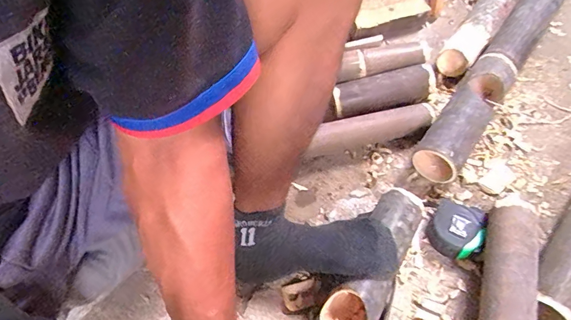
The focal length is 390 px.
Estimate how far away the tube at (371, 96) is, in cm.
71.4
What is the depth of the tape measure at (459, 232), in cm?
57.2
